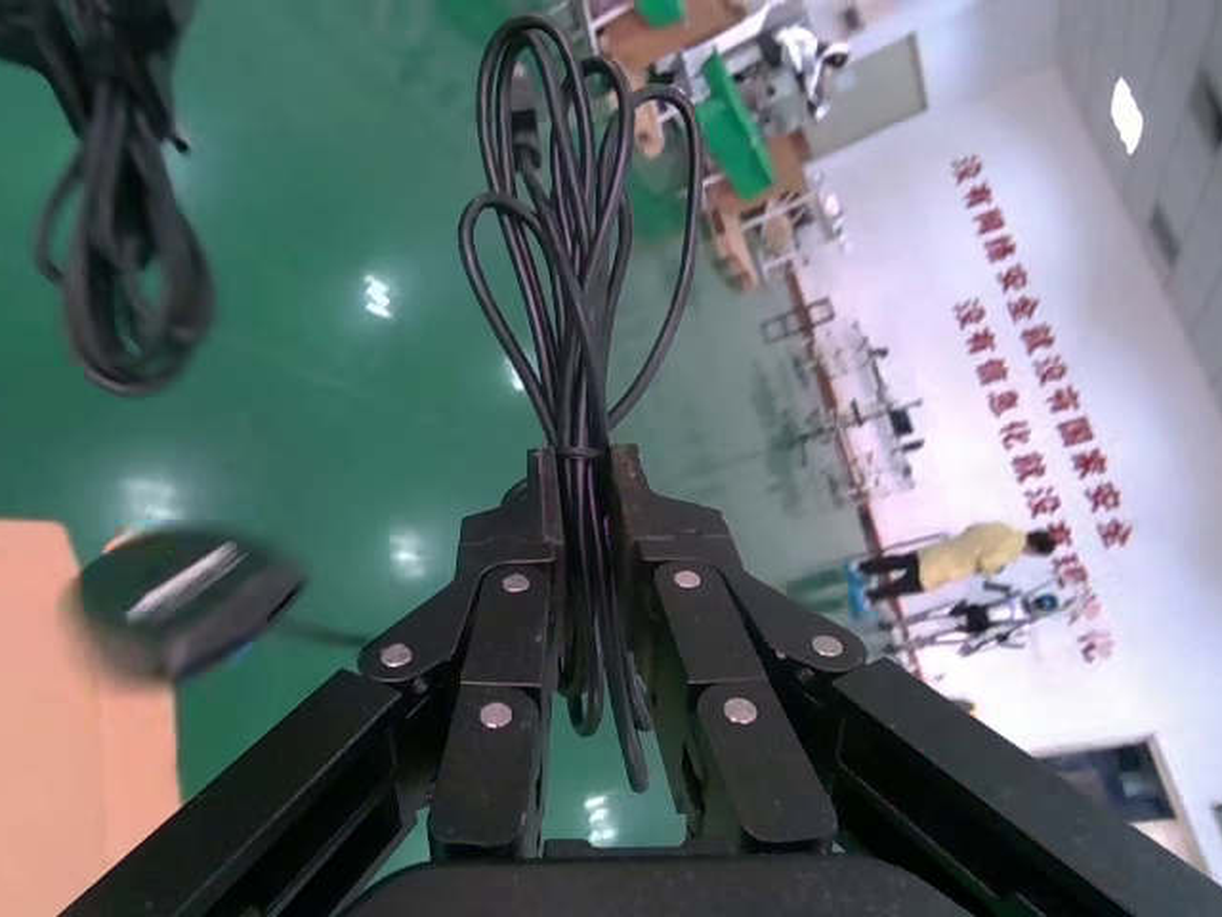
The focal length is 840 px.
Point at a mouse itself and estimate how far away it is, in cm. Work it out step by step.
Location: (186, 591)
Opposite edges: (158, 530), (223, 660)
Apparent size = sqrt((223 - 158)**2 + (660 - 530)**2) = 145 px
Actual size ~ 10.3 cm
Distance = focal length * actual size / apparent size = 840 * 10.3 / 145 = 59.7 cm
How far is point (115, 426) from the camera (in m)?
0.650
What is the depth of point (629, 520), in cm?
12.9
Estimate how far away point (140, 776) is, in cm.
51.8
